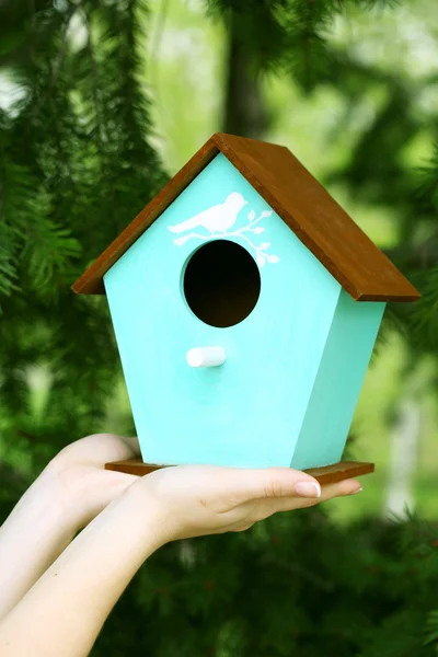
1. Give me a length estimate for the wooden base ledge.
20.2 centimeters
